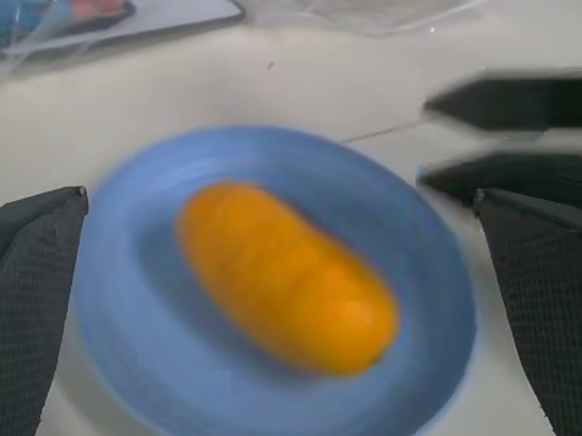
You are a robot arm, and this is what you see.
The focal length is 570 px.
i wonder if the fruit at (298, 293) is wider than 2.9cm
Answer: yes
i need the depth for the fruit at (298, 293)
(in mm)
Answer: 225
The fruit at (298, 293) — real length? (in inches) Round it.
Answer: 4
